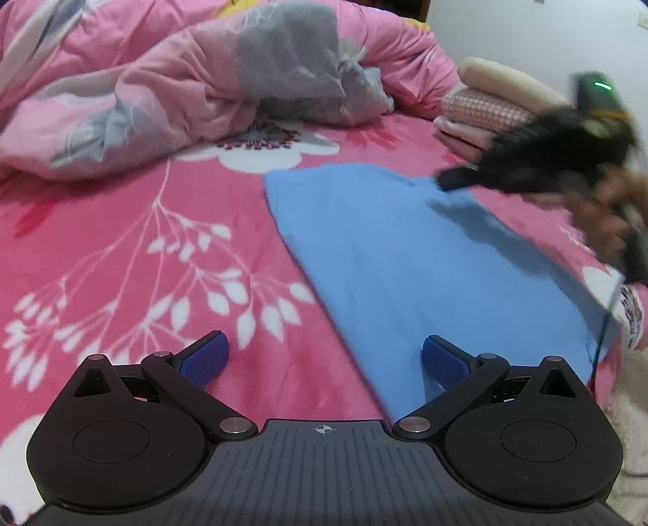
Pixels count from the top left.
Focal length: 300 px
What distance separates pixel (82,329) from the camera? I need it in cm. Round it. Roughly 12 cm.
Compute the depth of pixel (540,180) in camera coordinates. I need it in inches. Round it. About 7 in from the camera.
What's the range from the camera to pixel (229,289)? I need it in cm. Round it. I'd say 17 cm.
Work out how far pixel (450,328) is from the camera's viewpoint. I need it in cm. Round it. I'd say 16 cm.
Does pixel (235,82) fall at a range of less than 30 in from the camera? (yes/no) Yes.
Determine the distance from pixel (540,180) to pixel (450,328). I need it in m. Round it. Just about 0.14 m.
